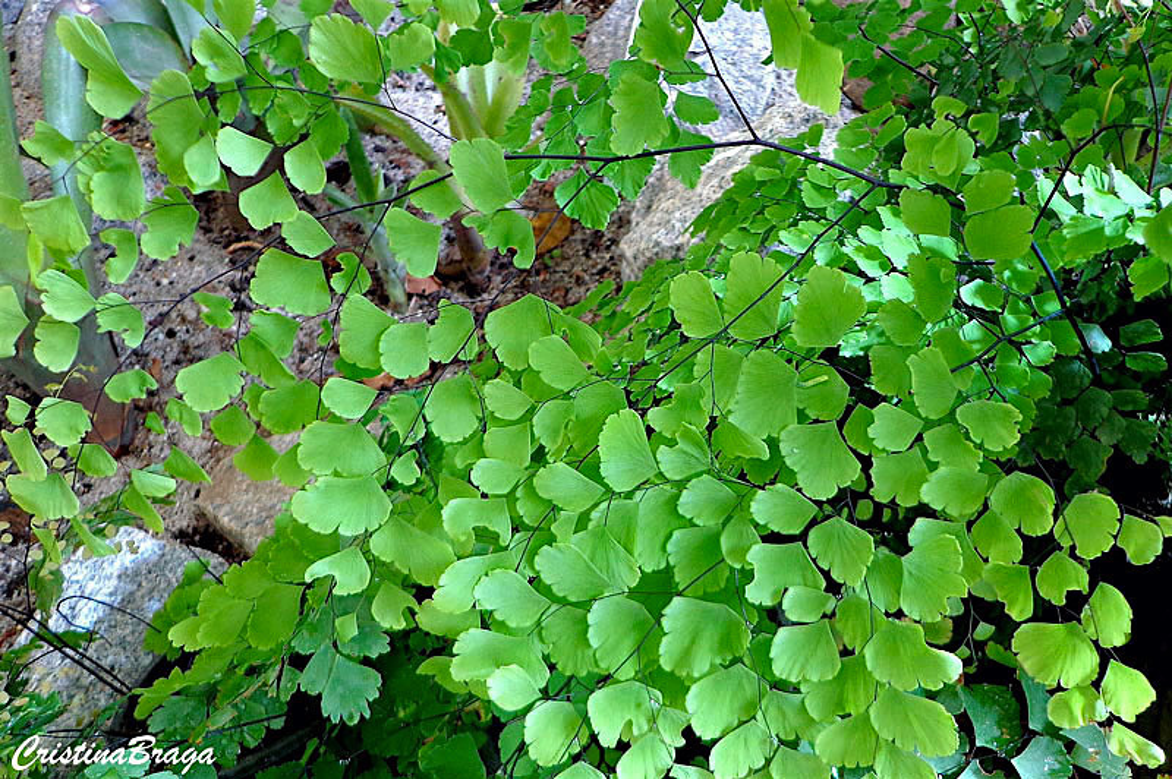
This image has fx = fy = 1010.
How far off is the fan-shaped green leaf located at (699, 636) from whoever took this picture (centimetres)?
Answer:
19.7 centimetres.
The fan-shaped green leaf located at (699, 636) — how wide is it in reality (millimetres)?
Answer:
17 millimetres.
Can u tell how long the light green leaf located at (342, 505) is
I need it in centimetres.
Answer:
2.1 centimetres.
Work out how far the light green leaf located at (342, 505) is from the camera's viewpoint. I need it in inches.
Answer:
8.4 inches.
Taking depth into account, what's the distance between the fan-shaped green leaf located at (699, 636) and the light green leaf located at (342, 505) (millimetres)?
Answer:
79 millimetres.
